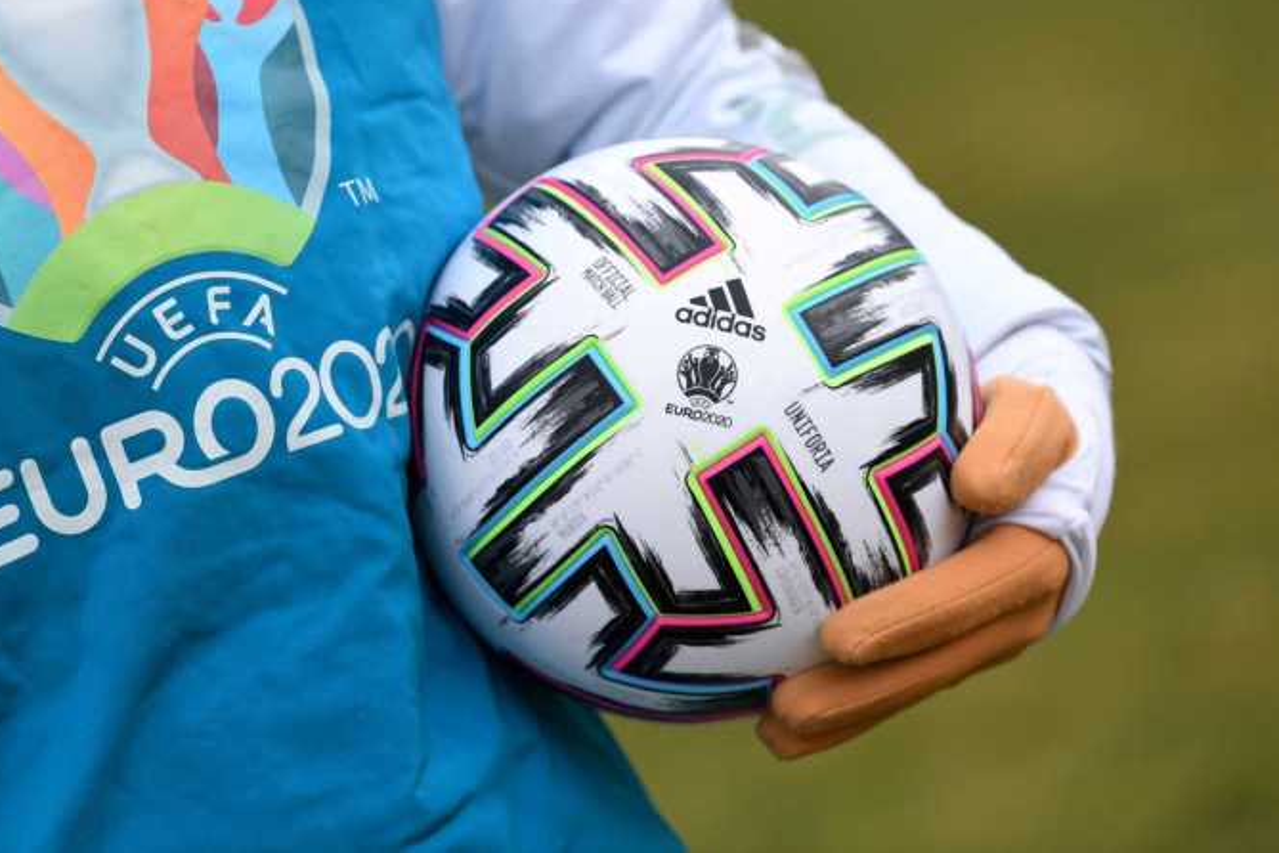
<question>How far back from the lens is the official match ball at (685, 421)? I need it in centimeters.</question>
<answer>Approx. 121.8 centimeters</answer>
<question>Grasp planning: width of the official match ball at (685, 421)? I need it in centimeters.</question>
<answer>Approx. 21.6 centimeters</answer>
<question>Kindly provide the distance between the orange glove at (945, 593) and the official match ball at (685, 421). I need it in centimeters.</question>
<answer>Approx. 12.6 centimeters</answer>
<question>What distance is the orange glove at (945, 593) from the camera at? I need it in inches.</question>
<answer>Approx. 49.1 inches</answer>
